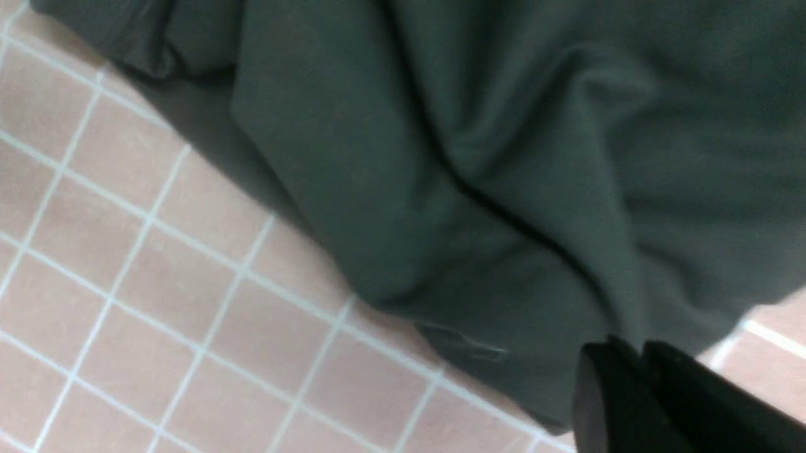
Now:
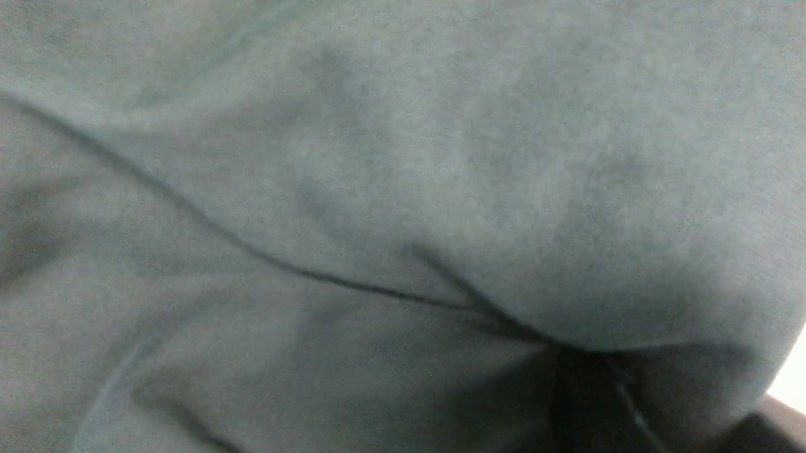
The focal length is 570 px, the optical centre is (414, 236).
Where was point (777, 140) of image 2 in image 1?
out of view
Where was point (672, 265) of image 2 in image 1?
out of view
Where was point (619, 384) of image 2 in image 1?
on the gripper
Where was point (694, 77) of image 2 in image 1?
out of view
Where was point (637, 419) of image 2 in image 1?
on the gripper
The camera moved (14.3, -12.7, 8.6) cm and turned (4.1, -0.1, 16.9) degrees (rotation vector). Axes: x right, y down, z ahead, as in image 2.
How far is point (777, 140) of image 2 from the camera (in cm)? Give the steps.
Match in image 1: out of view, so can't triangulate
Depth ≈ 9.3 cm
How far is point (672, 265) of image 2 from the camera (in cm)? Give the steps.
Match in image 1: out of view, so can't triangulate
Depth ≈ 9.6 cm
